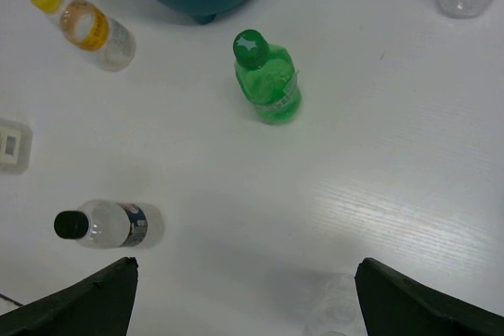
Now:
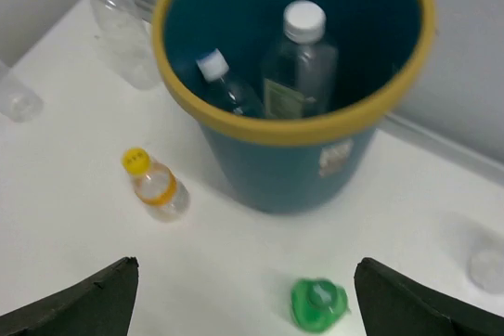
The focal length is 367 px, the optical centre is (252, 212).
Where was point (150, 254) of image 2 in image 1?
[114, 107]
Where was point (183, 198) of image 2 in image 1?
[123, 35]
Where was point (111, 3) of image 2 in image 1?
out of view
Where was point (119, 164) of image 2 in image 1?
[57, 33]
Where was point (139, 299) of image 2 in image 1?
[118, 150]
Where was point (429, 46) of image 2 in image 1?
out of view
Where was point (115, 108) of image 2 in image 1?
out of view
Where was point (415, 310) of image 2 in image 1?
on the gripper
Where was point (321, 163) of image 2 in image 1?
out of view
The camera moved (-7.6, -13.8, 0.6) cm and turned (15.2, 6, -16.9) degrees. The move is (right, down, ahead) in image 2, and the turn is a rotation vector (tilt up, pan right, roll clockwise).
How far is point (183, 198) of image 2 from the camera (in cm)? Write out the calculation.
Match in image 1: (123, 35)
Lens distortion: small
Corrected for the turn = (123, 35) rotated by (-15.2, -6, 16.9) degrees = (134, 106)
Disparity in y = 106 − 198 = -92 px
Pixels from centre = 106 − 212 = -106 px
Depth = (focal length × move down − pixels from centre × move ahead) ÷ disparity = (367 × (-13.8) − (-106) × 0.6) ÷ (-92) = (-5064.6 − (-63.6)) ÷ (-92) = -5001 ÷ (-92) = 54.4 cm
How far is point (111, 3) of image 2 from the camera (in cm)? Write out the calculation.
Match in image 1: out of view, so can't triangulate
Estimated depth ≈ 49.5 cm
